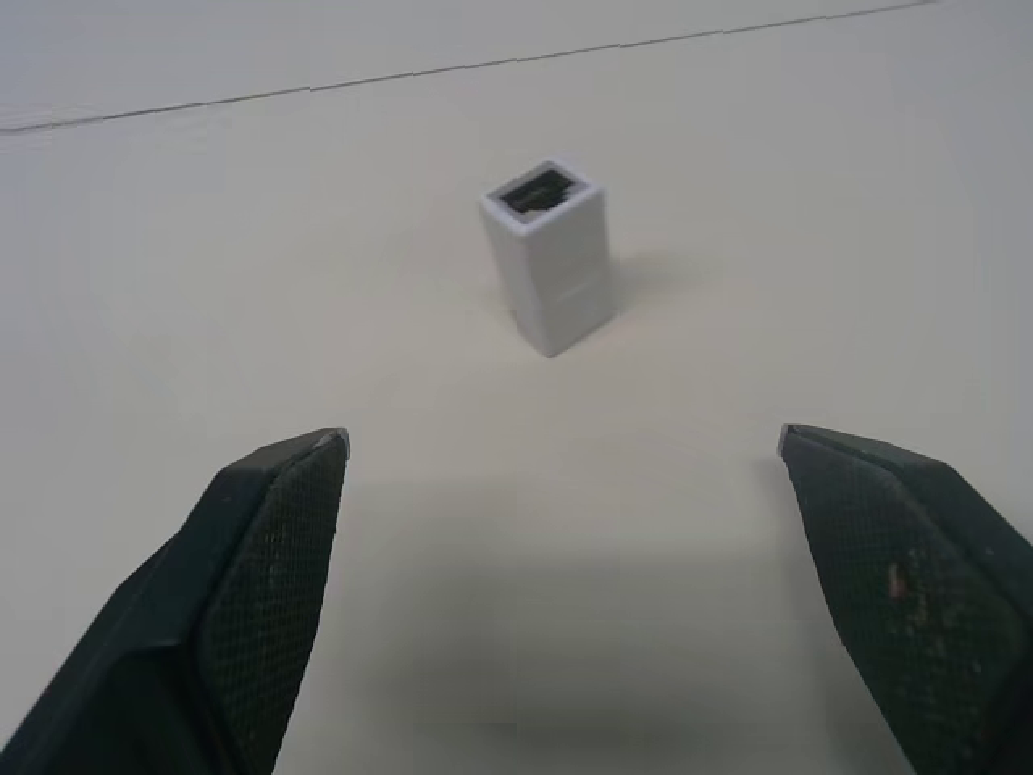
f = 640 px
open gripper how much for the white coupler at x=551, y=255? I'd estimate 2.3 cm.
